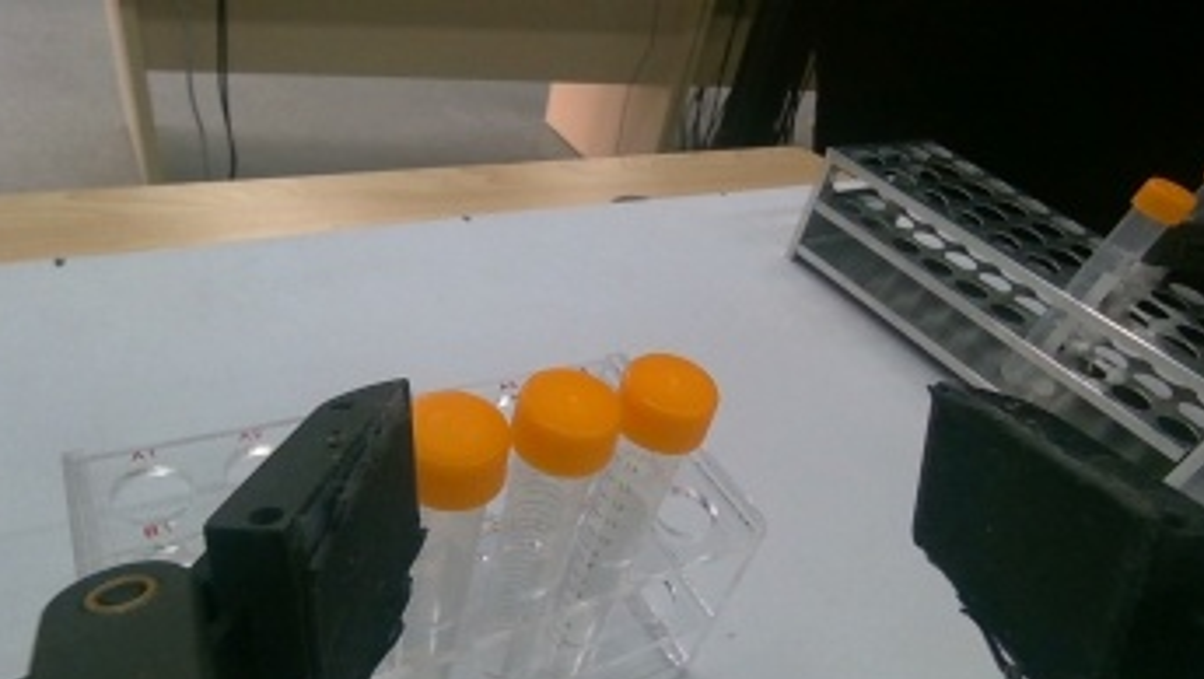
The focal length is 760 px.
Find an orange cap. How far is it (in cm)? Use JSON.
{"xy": [460, 428], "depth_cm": 13.5}
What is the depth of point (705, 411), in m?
0.156
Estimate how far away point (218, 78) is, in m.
1.329
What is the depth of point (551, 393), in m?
0.147
